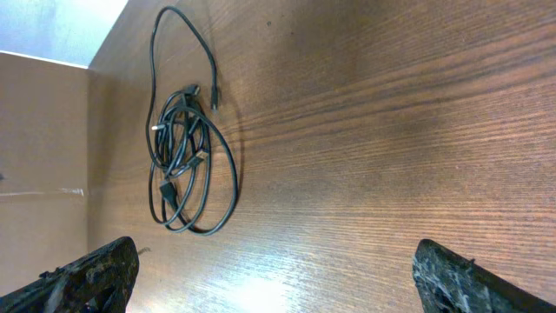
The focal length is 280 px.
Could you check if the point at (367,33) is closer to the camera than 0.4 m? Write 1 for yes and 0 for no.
1
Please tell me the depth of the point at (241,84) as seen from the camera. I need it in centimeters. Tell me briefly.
The depth of the point at (241,84) is 33.0 cm.
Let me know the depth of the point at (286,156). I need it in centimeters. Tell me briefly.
The range from the camera to the point at (286,156) is 27.5 cm.
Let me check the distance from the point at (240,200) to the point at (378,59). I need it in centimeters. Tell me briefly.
Straight-line distance, the point at (240,200) to the point at (378,59): 20.6 cm.
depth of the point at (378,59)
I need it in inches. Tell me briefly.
The range from the camera to the point at (378,59) is 8.2 in.
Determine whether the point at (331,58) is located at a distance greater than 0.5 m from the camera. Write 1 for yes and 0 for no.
0
